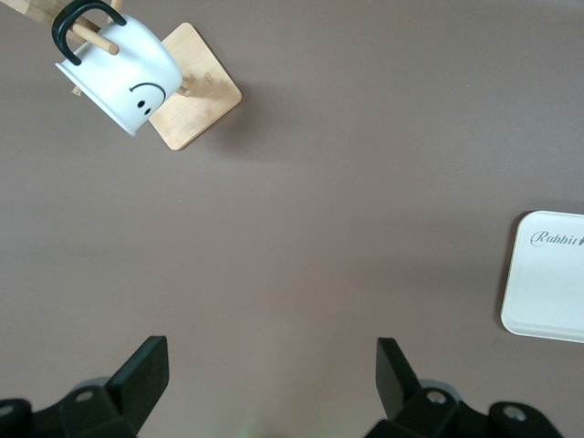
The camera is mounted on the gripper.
Operator: The gripper needs to line up with the cup at pixel (119,78); what side-to-side move does that take?
Robot: Left 156 millimetres.
Operator: Would the hand remain short of the cup at pixel (119,78) following a 290 millimetres forward move along its axis?
Robot: No.
